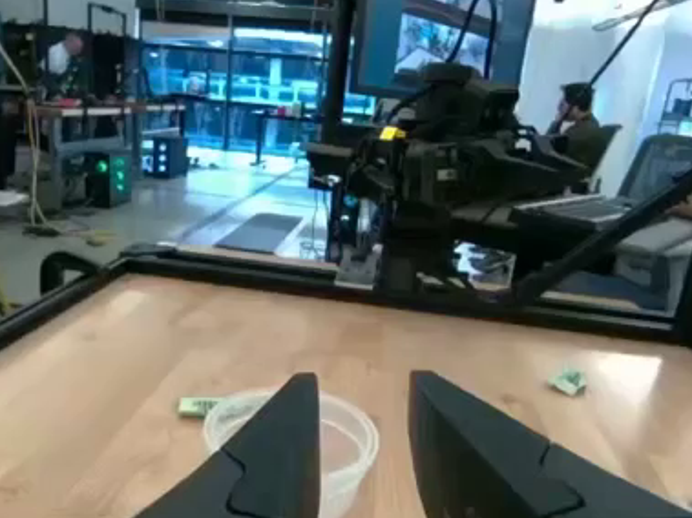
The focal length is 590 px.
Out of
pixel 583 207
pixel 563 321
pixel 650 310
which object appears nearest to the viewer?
pixel 563 321

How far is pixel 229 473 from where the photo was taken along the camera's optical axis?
0.066 meters

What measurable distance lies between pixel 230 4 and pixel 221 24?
6.80 inches

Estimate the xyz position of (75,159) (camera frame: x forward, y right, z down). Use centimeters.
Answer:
(444.7, -208.5, -76.5)

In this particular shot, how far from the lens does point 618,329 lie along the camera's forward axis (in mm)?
756

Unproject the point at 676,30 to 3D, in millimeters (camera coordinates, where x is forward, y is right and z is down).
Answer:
(4156, 2192, -1522)

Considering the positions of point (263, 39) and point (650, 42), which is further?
point (263, 39)

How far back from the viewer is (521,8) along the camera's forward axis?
1699mm

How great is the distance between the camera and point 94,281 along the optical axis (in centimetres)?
69.3

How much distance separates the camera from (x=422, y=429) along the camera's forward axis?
0.312 feet

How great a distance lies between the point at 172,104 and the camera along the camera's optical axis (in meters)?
4.858

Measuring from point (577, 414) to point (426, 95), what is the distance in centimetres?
36.1

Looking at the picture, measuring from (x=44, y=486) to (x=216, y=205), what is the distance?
4.422 metres

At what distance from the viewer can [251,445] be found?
74mm

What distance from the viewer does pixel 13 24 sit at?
4.084 m

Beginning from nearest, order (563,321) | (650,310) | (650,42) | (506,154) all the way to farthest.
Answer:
(506,154) → (563,321) → (650,310) → (650,42)

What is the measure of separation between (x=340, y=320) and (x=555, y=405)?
0.841 feet

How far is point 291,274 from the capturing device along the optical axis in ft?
2.686

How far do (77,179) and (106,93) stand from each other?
30.36 inches

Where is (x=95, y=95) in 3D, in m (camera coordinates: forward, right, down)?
(4.641, -2.002, -1.302)

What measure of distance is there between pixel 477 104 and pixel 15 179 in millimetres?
4586

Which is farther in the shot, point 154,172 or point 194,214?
point 154,172
